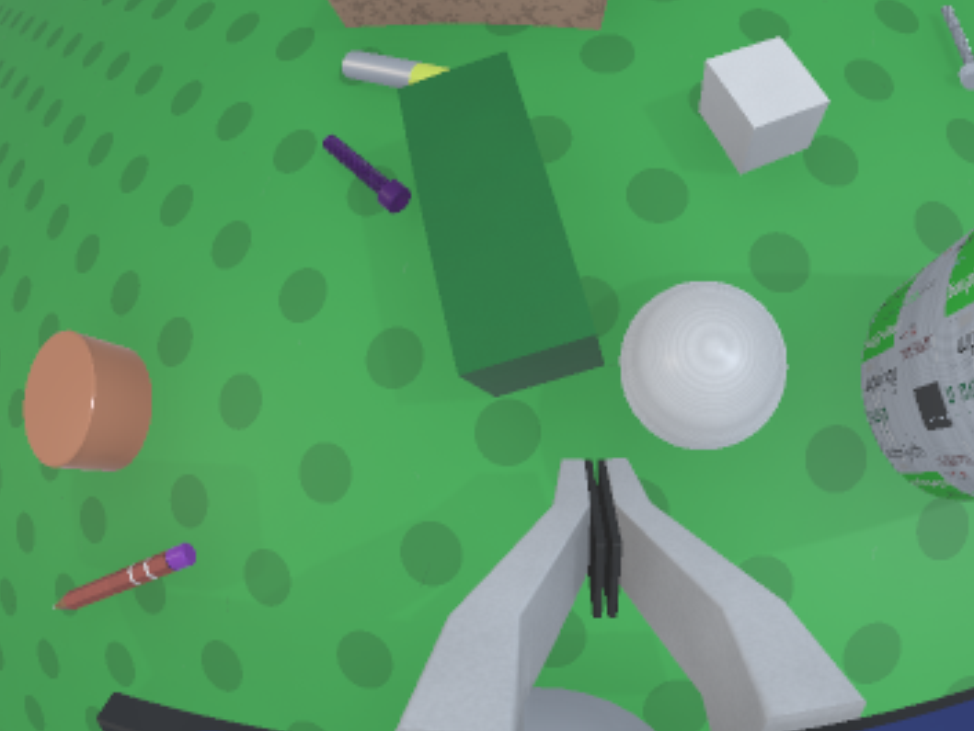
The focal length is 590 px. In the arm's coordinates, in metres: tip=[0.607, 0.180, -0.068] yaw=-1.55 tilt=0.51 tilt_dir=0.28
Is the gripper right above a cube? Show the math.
Cube: at (760, 103)
Spot straight below the gripper: (601, 489)
Gap right in the picture ≈ 0.048 m
Gap up in the picture ≈ 0.098 m
Picture right, in the arm's axes = (cos(yaw), sin(yaw)) = (cos(-1.55), sin(-1.55)) = (0.021, -1.000)
Picture up, in the arm's axes = (-sin(yaw), cos(yaw)) = (1.000, 0.021)
Move = gap right × picture right + gap up × picture up = 0.048 × (0.021, -1.000) + 0.098 × (1.000, 0.021) = (0.099, -0.046) m
New position = tip + move = (0.607, 0.180) + (0.099, -0.046) = (0.706, 0.134) m
Length of the move = √(0.099² + (-0.046)²) = 0.109 m
Lined up (within 0.02 m)? 0.109 ≥ 0.02, so no
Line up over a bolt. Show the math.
Bolt: at (387, 188)
Spot straight below the gripper: (601, 489)
Gap right in the picture ≈ -0.061 m
Gap up in the picture ≈ 0.088 m
Picture right, in the arm's axes = (cos(yaw), sin(yaw)) = (cos(-1.55), sin(-1.55)) = (0.021, -1.000)
Picture up, in the arm's axes = (-sin(yaw), cos(yaw)) = (1.000, 0.021)
Move = gap right × picture right + gap up × picture up = -0.061 × (0.021, -1.000) + 0.088 × (1.000, 0.021) = (0.087, 0.063) m
New position = tip + move = (0.607, 0.180) + (0.087, 0.063) = (0.694, 0.243) m
Length of the move = √(0.087² + 0.063²) = 0.107 m
Lined up before the move (within 0.02 m)? 0.107 ≥ 0.02, so no
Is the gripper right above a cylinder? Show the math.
Cylinder: at (86, 404)
Spot straight below the gripper: (601, 489)
Gap right in the picture ≈ -0.161 m
Gap up in the picture ≈ 0.021 m
Picture right, in the arm's axes = (cos(yaw), sin(yaw)) = (cos(-1.55), sin(-1.55)) = (0.021, -1.000)
Picture up, in the arm's axes = (-sin(yaw), cos(yaw)) = (1.000, 0.021)
Move = gap right × picture right + gap up × picture up = -0.161 × (0.021, -1.000) + 0.021 × (1.000, 0.021) = (0.018, 0.161) m
New position = tip + move = (0.607, 0.180) + (0.018, 0.161) = (0.625, 0.341) m
Length of the move = √(0.018² + 0.161²) = 0.162 m
Lined up (within 0.02 m)? 0.162 ≥ 0.02, so no
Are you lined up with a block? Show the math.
Block: at (495, 233)
Spot straight below the gripper: (601, 489)
Gap right in the picture ≈ -0.021 m
Gap up in the picture ≈ 0.058 m
Picture right, in the arm's axes = (cos(yaw), sin(yaw)) = (cos(-1.55), sin(-1.55)) = (0.021, -1.000)
Picture up, in the arm's axes = (-sin(yaw), cos(yaw)) = (1.000, 0.021)
Move = gap right × picture right + gap up × picture up = -0.021 × (0.021, -1.000) + 0.058 × (1.000, 0.021) = (0.058, 0.022) m
New position = tip + move = (0.607, 0.180) + (0.058, 0.022) = (0.665, 0.202) m
Length of the move = √(0.058² + 0.022²) = 0.062 m
Lined up (within 0.02 m)? 0.062 ≥ 0.02, so no
